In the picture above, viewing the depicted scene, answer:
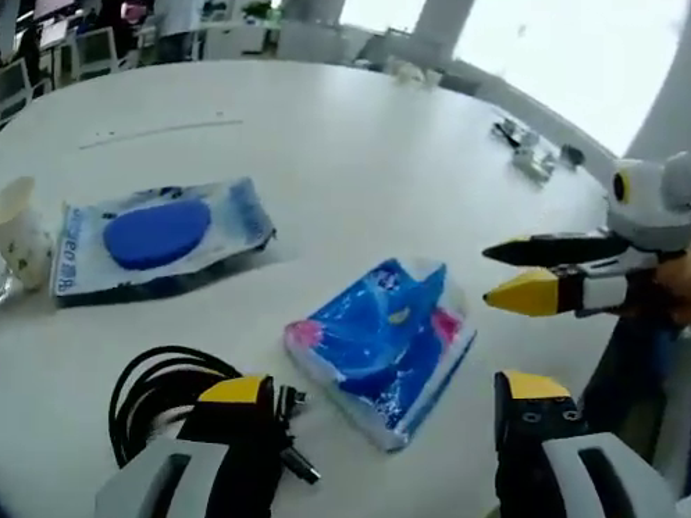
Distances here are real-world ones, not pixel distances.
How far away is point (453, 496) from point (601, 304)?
16.2cm

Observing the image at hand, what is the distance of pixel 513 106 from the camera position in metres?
1.75

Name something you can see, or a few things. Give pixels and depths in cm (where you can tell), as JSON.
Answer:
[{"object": "crinkled blue plastic pouch", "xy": [381, 343], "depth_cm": 19.4}, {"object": "white tabletop", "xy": [360, 146], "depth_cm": 44.8}, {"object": "black coiled cable", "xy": [166, 389]}, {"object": "white round table", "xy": [319, 146], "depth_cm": 41.7}, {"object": "flat blue-and-white wipes pack", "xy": [159, 234], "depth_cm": 22.1}]

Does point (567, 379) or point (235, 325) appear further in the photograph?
point (567, 379)

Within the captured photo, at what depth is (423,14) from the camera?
2084mm

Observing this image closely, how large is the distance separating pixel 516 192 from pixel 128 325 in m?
0.62

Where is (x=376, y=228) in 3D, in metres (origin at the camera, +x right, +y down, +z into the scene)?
(0.032, -0.032, 0.311)

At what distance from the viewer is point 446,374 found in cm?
20.6

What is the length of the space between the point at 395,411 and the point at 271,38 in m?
3.72

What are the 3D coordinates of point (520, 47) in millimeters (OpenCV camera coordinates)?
(1305, -1644, 1538)

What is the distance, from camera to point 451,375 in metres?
0.21

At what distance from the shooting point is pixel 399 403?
0.17 metres

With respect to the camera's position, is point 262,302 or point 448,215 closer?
point 262,302

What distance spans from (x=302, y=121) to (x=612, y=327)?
609mm

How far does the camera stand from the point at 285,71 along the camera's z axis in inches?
29.17

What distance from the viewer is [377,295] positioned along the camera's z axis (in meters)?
0.23

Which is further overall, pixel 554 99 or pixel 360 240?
pixel 554 99

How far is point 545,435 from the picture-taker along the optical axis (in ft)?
0.19
